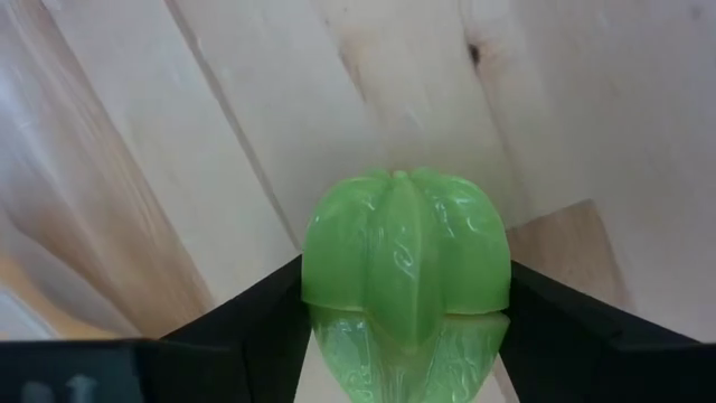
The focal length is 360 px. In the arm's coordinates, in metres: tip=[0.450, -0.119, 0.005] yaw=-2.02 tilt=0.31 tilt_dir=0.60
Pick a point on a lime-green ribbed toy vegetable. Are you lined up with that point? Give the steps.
Lime-green ribbed toy vegetable: at (406, 253)
Spot straight below the gripper: (395, 268)
Offset right in the picture ≈ 0.007 m
Offset up in the picture ≈ 0.013 m
Picture right, in the arm's axes = (cos(yaw), sin(yaw)) = (cos(-2.02), sin(-2.02)) = (-0.434, -0.901)
Picture up, in the arm's axes = (-sin(yaw), cos(yaw)) = (0.901, -0.434)
Move = offset right * picture right + offset up * picture up = 0.007 * (-0.434, -0.901) + 0.013 * (0.901, -0.434) = (0.009, -0.012) m
Goal = tip + move = (0.450, -0.119) + (0.009, -0.012) = (0.459, -0.131) m
Length of the move = sqrt(0.009^2 + (-0.012)^2) = 0.015 m
Lined up (within 0.02 m)? 0.015 < 0.02, so yes
